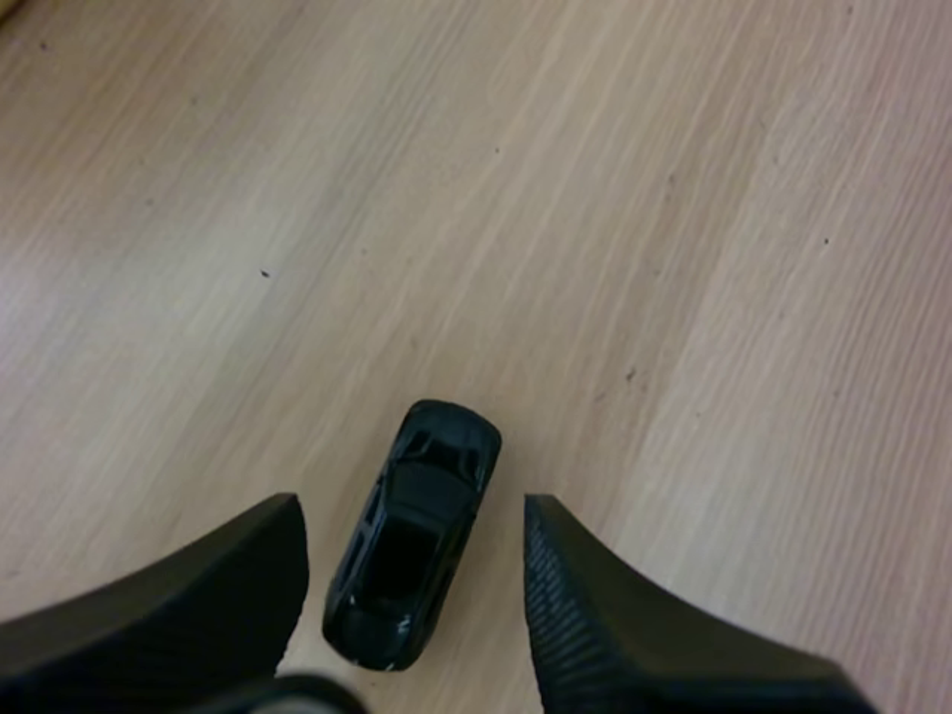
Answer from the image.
Measure the width of the small black toy car @ column 414, row 531 from the image.
=> 0.026 m
What is the longest dimension of the small black toy car @ column 414, row 531?
=> 0.067 m
How far does the camera sit from the small black toy car @ column 414, row 531?
=> 0.140 m
